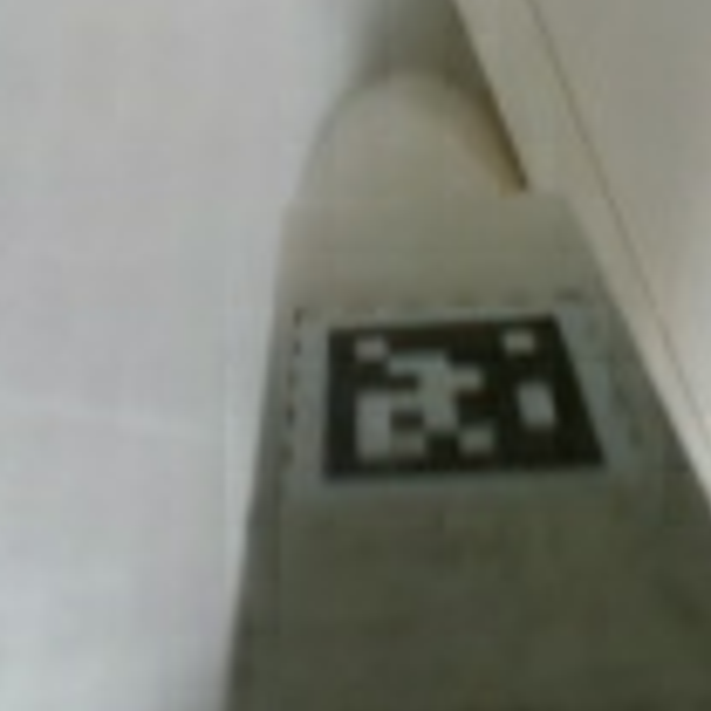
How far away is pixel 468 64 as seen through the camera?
142mm

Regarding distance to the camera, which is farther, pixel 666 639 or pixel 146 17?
pixel 146 17

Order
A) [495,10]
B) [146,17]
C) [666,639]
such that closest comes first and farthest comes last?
[666,639], [495,10], [146,17]

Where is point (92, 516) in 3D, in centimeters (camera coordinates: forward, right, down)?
(15.6, -3.7, 1.3)

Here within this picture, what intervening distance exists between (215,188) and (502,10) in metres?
0.047

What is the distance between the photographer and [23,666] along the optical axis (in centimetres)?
16.0

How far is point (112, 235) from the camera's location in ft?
0.483

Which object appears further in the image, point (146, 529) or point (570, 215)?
point (146, 529)

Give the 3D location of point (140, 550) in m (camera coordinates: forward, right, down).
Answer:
(0.157, -0.031, 0.016)

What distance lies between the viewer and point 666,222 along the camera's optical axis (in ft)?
0.394

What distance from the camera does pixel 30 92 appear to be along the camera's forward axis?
143 mm

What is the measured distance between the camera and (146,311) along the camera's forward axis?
150 mm

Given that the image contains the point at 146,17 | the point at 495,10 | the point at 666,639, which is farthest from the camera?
the point at 146,17

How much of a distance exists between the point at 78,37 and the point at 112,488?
0.036 m

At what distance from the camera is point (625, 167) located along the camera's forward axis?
11.9 centimetres

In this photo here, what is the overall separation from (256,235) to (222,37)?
16 millimetres

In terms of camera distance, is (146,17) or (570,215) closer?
(570,215)

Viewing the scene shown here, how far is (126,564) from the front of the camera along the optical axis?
0.157m

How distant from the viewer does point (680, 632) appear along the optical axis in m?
0.064

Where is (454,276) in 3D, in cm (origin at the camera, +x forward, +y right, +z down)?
(9.7, 0.9, -0.4)
